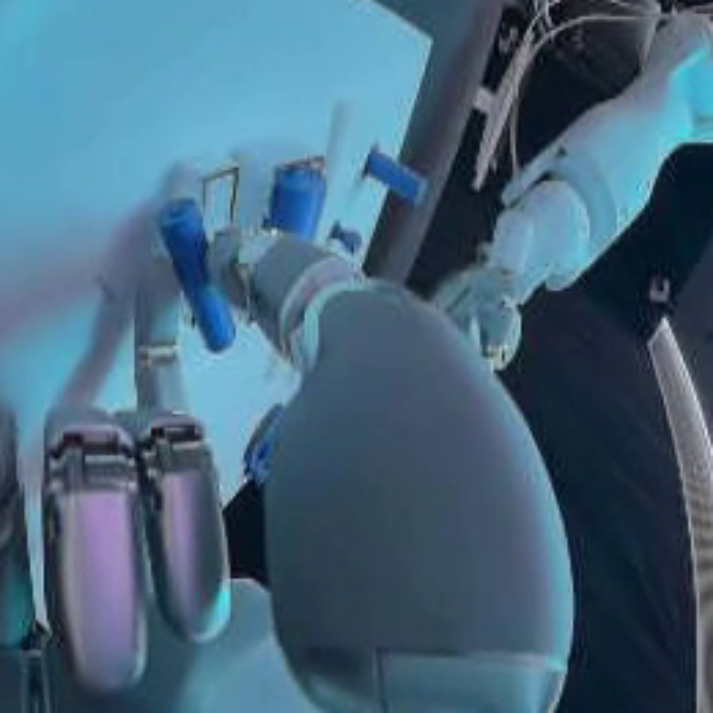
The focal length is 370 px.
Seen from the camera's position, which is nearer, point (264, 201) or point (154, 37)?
point (154, 37)

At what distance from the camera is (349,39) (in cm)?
18.1

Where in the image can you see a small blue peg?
(196, 272)

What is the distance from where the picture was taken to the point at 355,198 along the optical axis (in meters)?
0.284

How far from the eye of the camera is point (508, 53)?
134.5cm

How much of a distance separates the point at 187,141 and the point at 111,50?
4.2 cm

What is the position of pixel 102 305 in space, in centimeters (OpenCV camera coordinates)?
(-8.8, -1.6, 10.8)

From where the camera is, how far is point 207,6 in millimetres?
94

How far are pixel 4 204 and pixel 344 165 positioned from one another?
20.7cm

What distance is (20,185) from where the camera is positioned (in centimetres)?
6.3

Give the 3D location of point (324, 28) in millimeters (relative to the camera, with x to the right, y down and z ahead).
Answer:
(-6, -128, 158)

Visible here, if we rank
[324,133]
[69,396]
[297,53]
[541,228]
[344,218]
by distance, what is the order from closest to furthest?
[69,396] < [297,53] < [324,133] < [344,218] < [541,228]

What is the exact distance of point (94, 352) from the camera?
0.113m

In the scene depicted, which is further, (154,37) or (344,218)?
(344,218)

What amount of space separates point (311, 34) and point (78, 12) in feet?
0.376

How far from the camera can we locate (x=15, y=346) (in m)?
0.078

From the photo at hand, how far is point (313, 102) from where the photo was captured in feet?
0.582

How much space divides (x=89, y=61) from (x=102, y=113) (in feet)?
0.044
